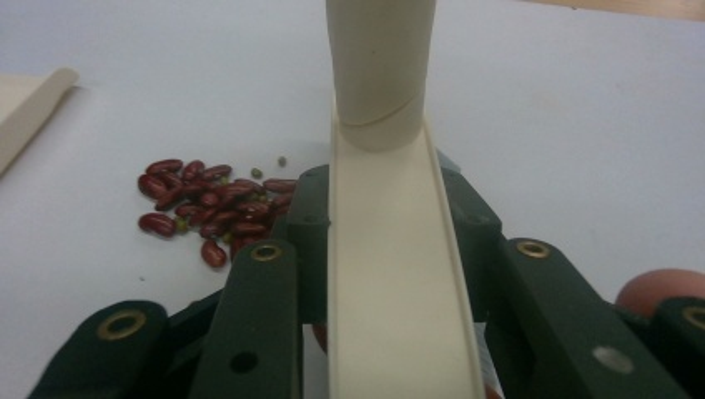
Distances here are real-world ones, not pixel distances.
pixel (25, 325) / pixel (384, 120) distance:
0.144 meters
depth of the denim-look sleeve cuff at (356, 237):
no denim-look sleeve cuff visible
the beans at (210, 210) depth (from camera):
0.156 meters
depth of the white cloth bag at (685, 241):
no white cloth bag visible
